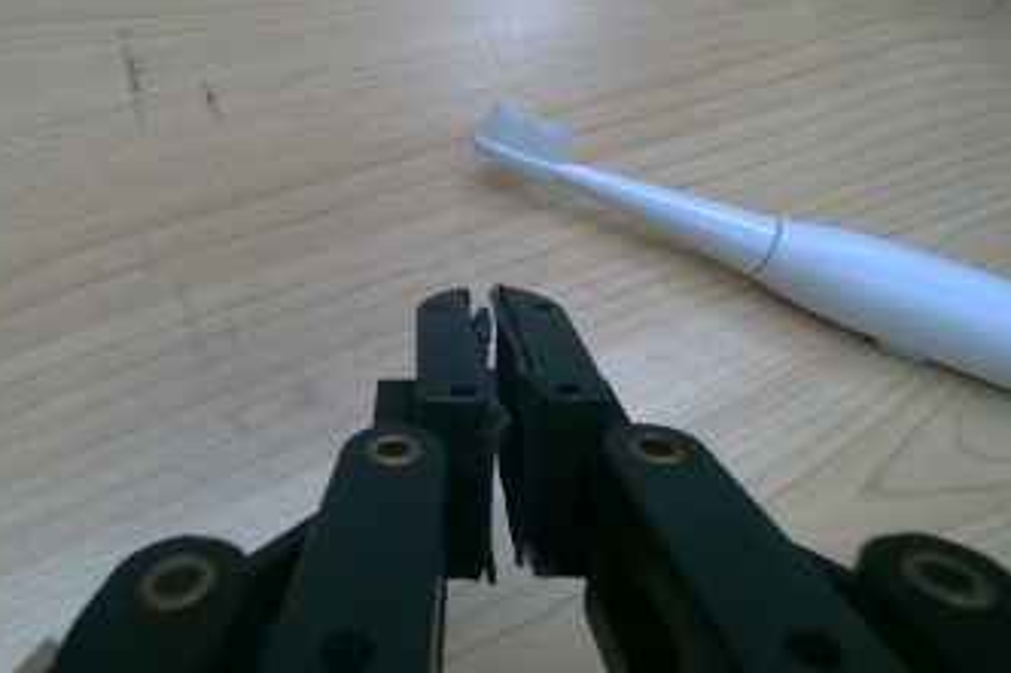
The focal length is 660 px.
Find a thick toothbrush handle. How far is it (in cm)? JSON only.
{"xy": [957, 315], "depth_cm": 15.7}
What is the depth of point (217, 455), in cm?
14.5
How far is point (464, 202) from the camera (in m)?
0.185
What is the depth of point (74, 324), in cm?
15.8
